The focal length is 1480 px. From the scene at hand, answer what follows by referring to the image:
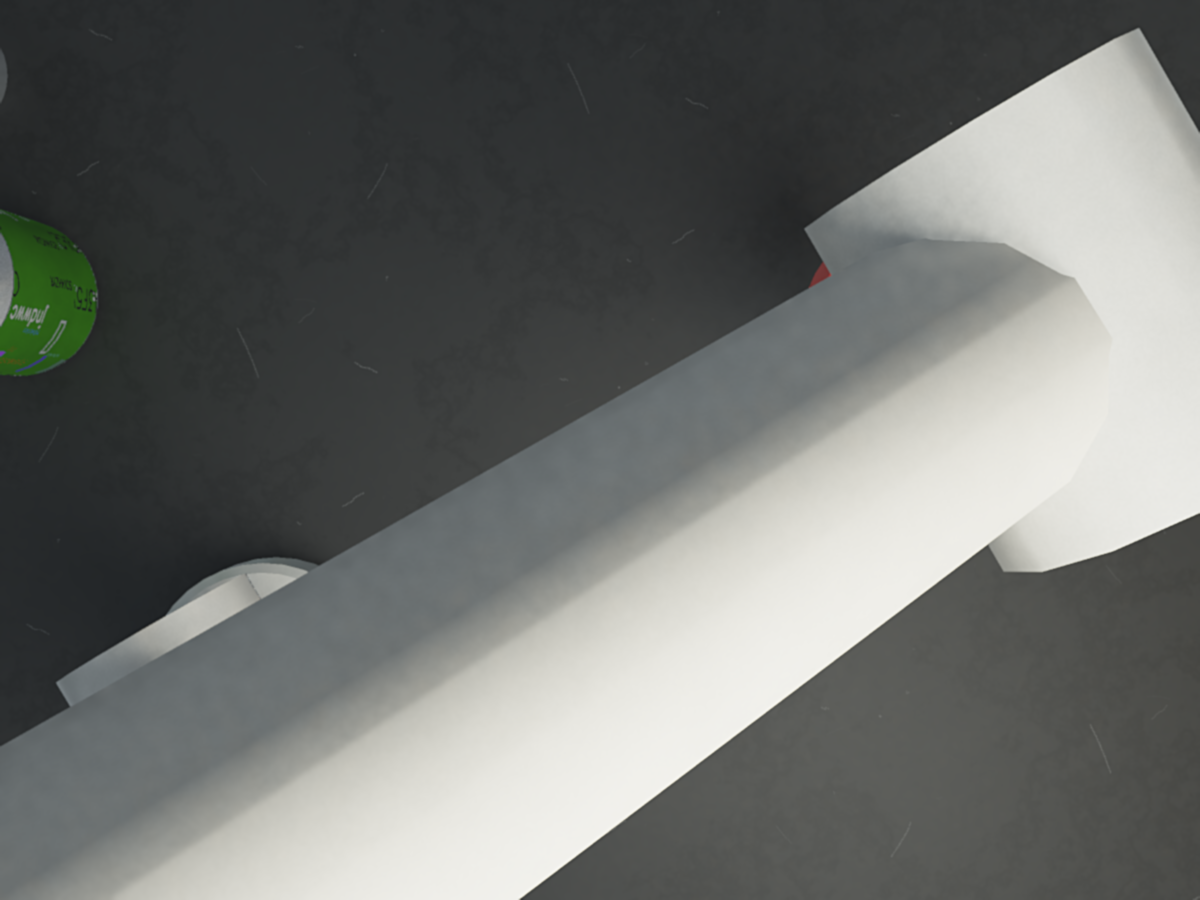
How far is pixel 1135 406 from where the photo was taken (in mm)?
295

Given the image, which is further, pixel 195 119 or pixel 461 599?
pixel 195 119

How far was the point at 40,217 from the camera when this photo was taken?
0.710 m

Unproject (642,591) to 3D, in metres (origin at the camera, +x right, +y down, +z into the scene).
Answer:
(0.007, 0.023, 0.235)

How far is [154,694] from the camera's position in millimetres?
214

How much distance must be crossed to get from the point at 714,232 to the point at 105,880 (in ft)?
1.821

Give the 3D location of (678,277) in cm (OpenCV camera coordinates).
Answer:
(3.8, -8.3, 71.1)

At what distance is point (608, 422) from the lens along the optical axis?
0.853 ft

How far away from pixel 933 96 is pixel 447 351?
0.863 ft

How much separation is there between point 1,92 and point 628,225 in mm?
305

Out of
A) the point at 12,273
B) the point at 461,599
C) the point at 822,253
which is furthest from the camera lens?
the point at 12,273

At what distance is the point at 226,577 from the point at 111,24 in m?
0.271

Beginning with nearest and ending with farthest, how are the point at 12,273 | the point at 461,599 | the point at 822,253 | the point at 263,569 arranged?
1. the point at 461,599
2. the point at 822,253
3. the point at 12,273
4. the point at 263,569

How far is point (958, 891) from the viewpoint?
0.718 meters

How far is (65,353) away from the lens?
69.6 cm

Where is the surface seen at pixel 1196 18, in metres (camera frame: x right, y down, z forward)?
(0.285, -0.206, 0.708)

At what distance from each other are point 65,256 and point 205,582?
6.37 inches

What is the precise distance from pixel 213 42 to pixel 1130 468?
0.541m

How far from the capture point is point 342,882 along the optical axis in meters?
0.205

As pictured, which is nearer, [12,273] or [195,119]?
[12,273]

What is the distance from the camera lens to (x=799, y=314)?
28.4cm

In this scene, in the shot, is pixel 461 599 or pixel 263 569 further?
pixel 263 569

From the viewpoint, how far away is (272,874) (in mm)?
200
